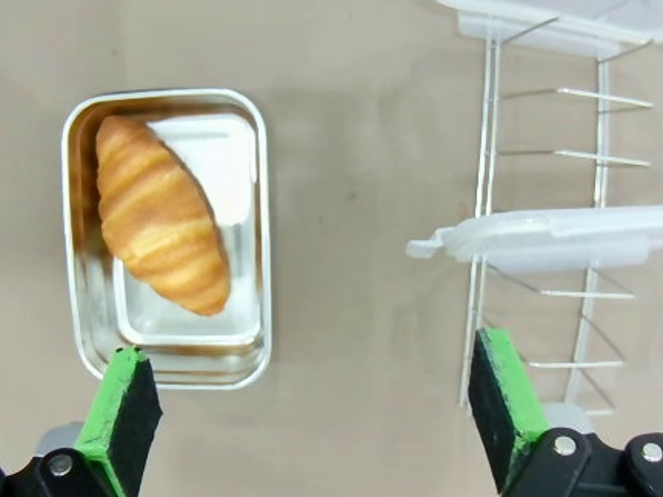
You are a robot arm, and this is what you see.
<question>If you faced the camera, which of your ears, left or right, would be nearer to the golden croissant?</question>
<answer>right</answer>
<question>Sweeping sideways from the photo's centre, which direction gets you to the edge without ever passing the golden croissant, right or left?</question>
<answer>right</answer>
